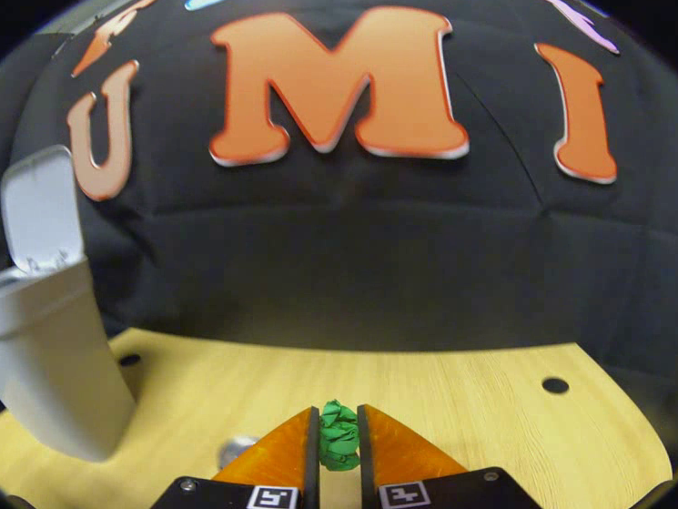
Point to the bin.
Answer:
(44, 367)

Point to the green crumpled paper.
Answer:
[339, 441]

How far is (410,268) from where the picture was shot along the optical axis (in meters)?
0.472

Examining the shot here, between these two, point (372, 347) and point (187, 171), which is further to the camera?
point (372, 347)

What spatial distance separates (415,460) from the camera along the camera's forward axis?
0.077m

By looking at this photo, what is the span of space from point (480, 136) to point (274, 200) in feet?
1.134

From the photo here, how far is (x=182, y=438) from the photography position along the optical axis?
297 mm

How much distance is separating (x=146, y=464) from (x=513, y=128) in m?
0.788

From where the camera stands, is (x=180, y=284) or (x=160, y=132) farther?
(x=180, y=284)

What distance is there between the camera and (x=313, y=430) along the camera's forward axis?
10.9 centimetres

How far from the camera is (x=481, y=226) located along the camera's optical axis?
1.420ft

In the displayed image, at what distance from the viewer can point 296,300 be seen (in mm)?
517

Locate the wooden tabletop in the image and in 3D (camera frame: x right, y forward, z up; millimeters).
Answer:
(471, 422), at (208, 341, -280)

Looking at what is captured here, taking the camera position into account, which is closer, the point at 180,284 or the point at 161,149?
the point at 161,149

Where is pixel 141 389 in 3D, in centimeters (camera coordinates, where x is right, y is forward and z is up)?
(-36.6, 39.3, -27.3)

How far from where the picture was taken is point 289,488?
0.194 ft

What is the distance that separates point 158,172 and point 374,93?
1.289 feet

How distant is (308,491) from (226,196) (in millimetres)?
469

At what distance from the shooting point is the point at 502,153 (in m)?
0.385

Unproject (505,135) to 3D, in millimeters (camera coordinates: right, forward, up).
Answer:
(263, 373, 221)
